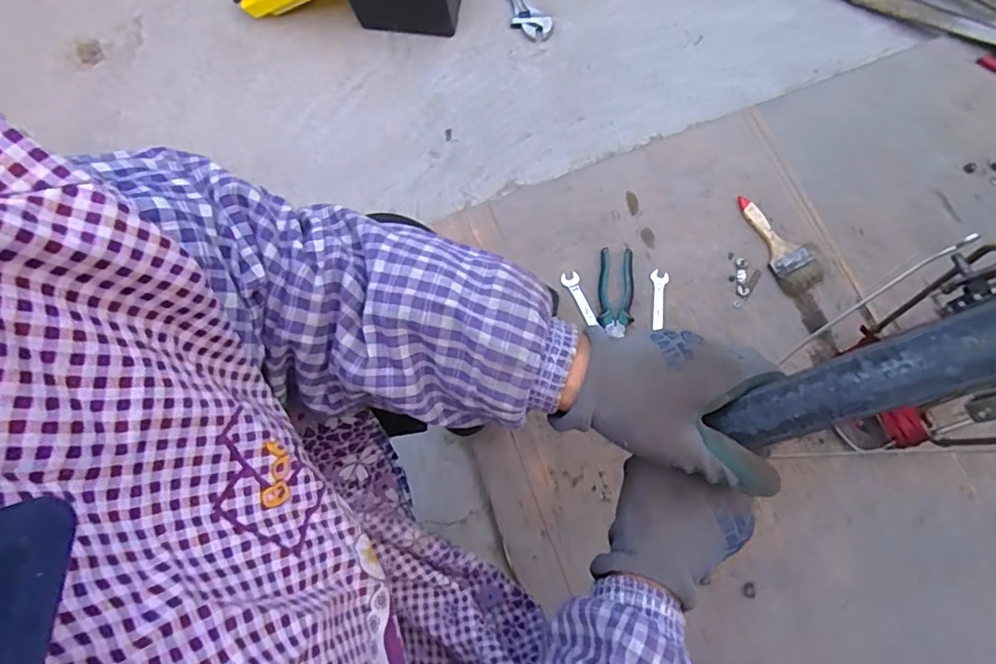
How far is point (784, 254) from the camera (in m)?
0.908
